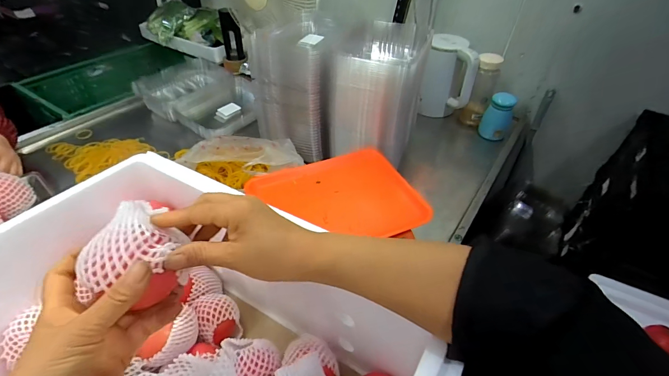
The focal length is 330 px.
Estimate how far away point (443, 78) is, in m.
1.004
